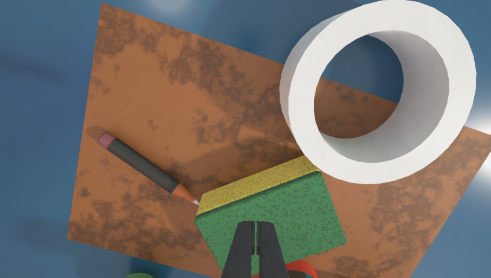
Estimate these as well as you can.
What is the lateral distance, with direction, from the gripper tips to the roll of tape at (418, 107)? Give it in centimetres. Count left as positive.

-10.6

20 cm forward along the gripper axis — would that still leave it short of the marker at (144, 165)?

no

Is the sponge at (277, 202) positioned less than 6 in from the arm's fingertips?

yes

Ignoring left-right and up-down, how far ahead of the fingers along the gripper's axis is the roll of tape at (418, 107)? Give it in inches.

3.5

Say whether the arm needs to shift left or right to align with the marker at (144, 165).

left

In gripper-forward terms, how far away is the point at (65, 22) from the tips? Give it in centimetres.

10.7

